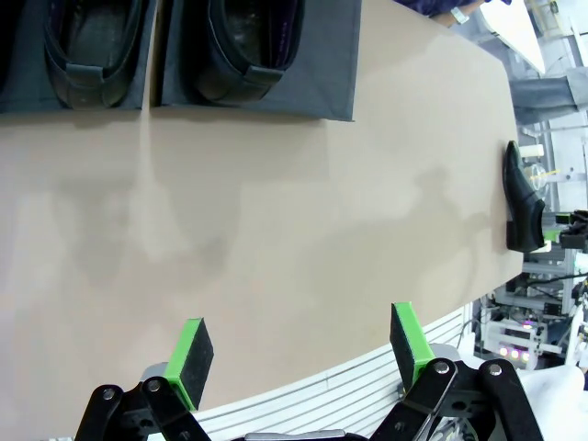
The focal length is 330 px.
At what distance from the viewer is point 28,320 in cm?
25.0

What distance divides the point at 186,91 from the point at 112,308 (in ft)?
0.74

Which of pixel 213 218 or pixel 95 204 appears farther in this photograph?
pixel 213 218

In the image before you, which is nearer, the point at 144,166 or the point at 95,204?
the point at 95,204

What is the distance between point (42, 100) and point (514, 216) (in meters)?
0.89

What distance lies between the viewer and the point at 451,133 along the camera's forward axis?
1.875 feet

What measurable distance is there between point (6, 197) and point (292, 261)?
333 millimetres

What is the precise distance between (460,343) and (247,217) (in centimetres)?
77.2

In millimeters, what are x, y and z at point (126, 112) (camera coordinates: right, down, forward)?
(-173, -116, 298)

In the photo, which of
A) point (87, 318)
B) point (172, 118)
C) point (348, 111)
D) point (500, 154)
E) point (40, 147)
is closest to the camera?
point (40, 147)

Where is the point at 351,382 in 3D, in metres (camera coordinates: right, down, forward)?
(0.118, 0.327, 0.638)

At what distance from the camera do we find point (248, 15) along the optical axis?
0.23 m

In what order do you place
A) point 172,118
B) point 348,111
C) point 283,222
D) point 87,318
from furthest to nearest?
point 283,222, point 348,111, point 172,118, point 87,318

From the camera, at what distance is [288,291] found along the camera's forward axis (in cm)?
40.2

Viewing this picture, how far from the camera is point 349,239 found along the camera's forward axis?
44.7 centimetres

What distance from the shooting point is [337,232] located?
0.44m

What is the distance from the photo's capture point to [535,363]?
2058mm

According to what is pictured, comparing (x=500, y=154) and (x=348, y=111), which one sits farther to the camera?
(x=500, y=154)

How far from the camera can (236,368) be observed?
369 mm

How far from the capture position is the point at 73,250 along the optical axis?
278 mm

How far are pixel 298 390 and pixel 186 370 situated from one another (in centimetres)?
54.0

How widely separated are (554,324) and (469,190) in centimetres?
251.6

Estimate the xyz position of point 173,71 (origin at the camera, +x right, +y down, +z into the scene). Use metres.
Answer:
(-0.107, -0.137, 0.260)
